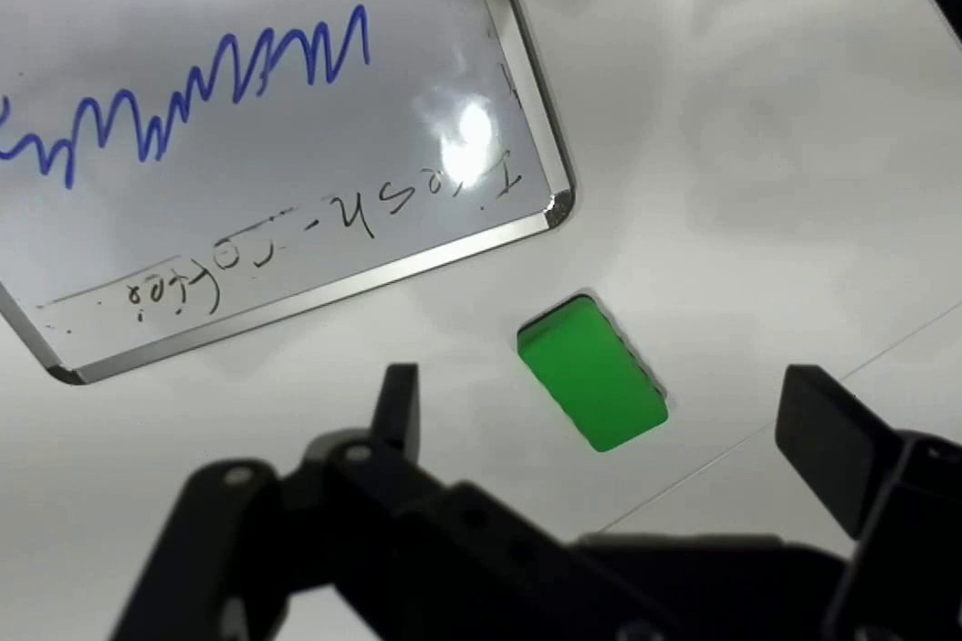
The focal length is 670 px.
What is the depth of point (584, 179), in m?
0.383
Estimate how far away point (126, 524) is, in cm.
52.2
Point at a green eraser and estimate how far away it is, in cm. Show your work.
Pixel: (578, 356)
Edges: (556, 401), (628, 348)
Size in pixels = sqrt((628 - 556)^2 + (401 - 348)^2) = 89 px
Real size ≈ 5.7 cm
Depth = focal length * real size / size in pixels = 670 * 5.7 / 89 = 42.9 cm
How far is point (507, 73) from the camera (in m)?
0.351
